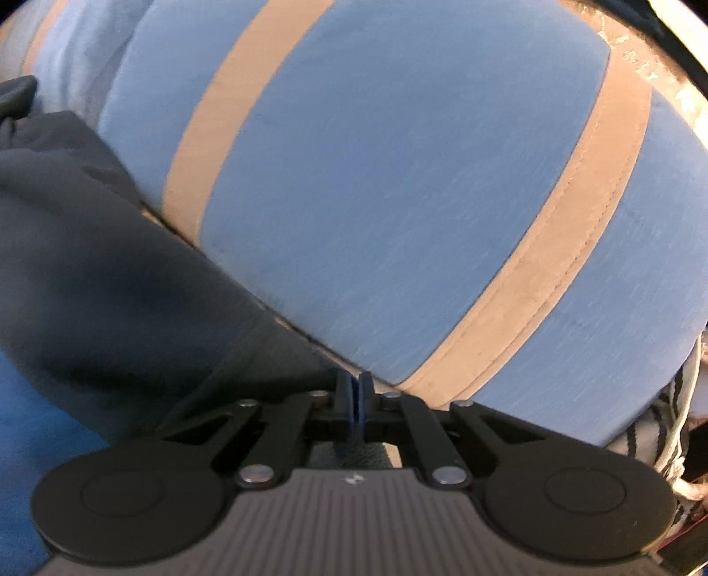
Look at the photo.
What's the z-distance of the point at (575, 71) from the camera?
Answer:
14 cm or so.
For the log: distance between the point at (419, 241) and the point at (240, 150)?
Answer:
Roughly 13 cm.
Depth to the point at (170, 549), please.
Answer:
It's 3 cm away.
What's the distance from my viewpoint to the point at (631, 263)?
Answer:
Roughly 16 cm from the viewpoint.
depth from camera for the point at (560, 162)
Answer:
Around 15 cm.
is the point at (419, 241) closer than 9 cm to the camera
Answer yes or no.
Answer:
no
